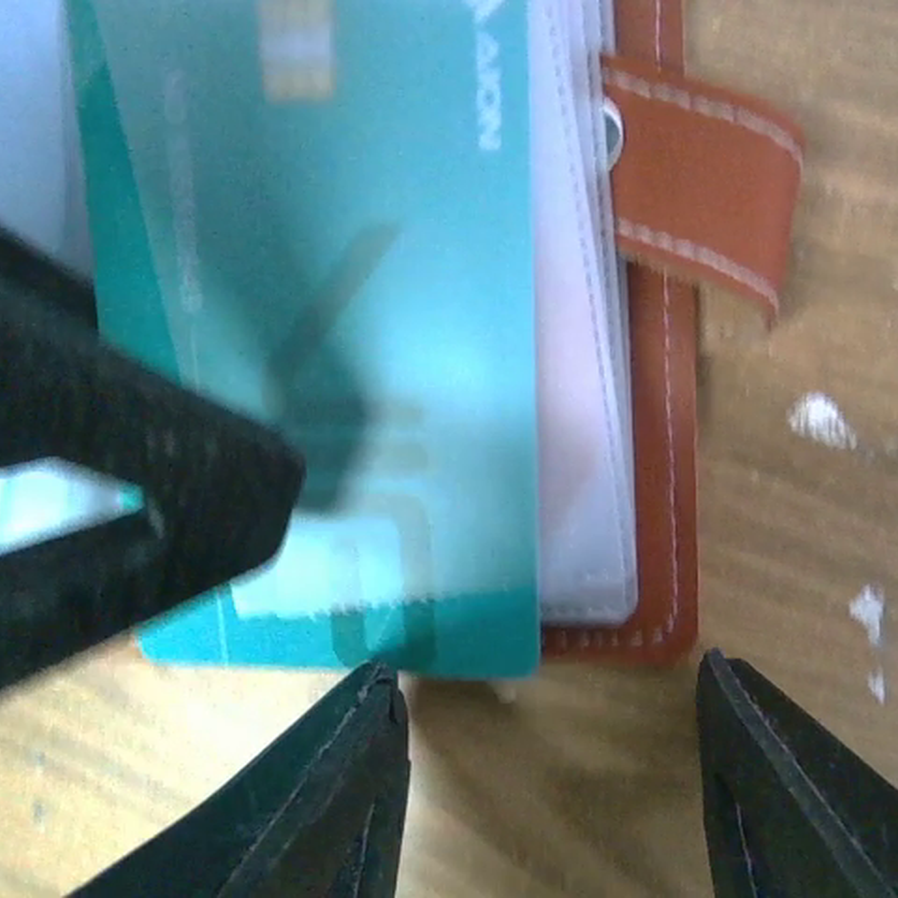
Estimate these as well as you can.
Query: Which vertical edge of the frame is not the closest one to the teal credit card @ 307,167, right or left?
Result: Right.
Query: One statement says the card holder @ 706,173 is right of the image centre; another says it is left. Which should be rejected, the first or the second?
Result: The second.
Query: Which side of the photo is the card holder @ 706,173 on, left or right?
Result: Right.
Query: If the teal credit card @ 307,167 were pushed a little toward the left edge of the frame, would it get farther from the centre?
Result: Yes.
